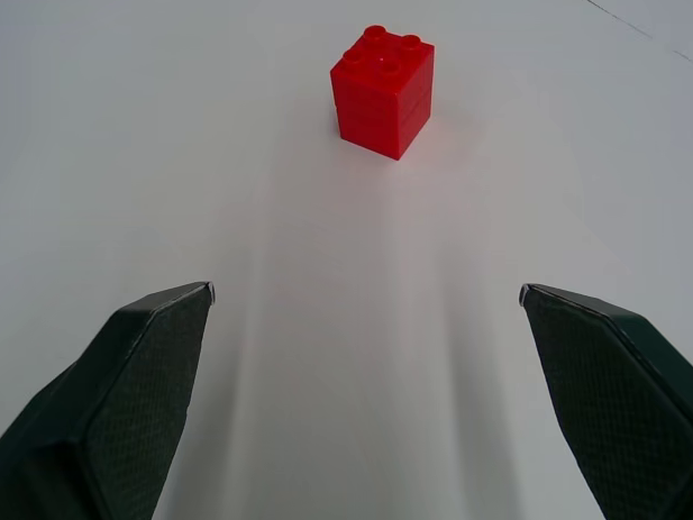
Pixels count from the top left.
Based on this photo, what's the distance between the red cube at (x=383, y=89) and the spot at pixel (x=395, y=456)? 12.9 cm
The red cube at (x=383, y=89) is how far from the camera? 16.8 cm
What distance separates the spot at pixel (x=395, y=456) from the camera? 14.0 cm
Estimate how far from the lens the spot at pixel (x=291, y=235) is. 18.5 cm
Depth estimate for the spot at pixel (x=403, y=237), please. 17.9 cm
